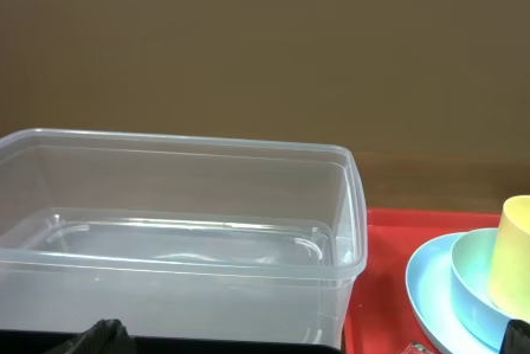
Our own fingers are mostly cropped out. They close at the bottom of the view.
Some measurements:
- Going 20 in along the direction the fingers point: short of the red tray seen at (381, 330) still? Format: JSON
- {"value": false}
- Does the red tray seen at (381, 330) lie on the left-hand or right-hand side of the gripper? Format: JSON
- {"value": "right"}
